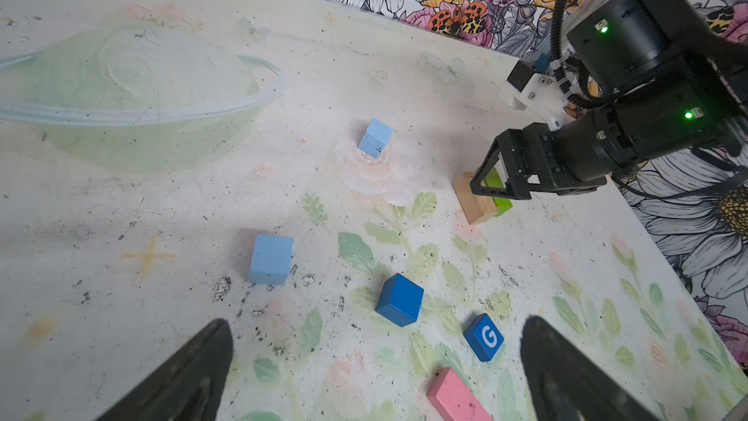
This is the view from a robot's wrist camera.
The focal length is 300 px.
Taken left-right from the claw, the green block seen at (x=494, y=175) is located 14.8 cm to the right.
The Euclidean distance from the gripper fingertips to the light blue cube seen at (x=272, y=249) is 17.5 cm.
Along the gripper's own axes, the pink block seen at (x=458, y=406) is offset from the fingertips by 7.0 cm to the right, 19.9 cm down and 8.1 cm forward.
Measured from the fingertips, the dark blue cube seen at (x=399, y=302) is 18.5 cm away.
Depth-wise, along the approach, the green block seen at (x=494, y=175) lies in front of the fingers by 26.7 cm.
